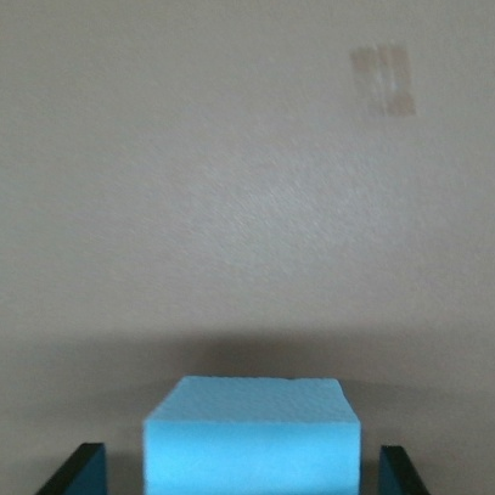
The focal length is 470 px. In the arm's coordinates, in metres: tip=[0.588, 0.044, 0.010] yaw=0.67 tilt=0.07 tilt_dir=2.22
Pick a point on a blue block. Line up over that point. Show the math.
Blue block: pixel (248, 473)
Going straight down, the gripper lands at: (244, 455)
Error right in the picture: about 0.005 m
Error up in the picture: about 0.014 m (measured in the arm's xy plane; from this camera angle, the point appears below the landing spot)
Picture right, in the arm's axes = (cos(yaw), sin(yaw)) = (cos(0.67), sin(0.67)) = (0.784, 0.621)
Picture up, in the arm's axes = (-sin(yaw), cos(yaw)) = (-0.621, 0.784)
Move = error right * picture right + error up * picture up = 0.005 * (0.784, 0.621) + 0.014 * (-0.621, 0.784) = (-0.005, 0.014) m
New position = tip + move = (0.588, 0.044) + (-0.005, 0.014) = (0.583, 0.058) m
Distance to move = sqrt((-0.005)^2 + 0.014^2) = 0.015 m
Lined up before moving (within 0.02 m)? 0.015 < 0.02, so yes
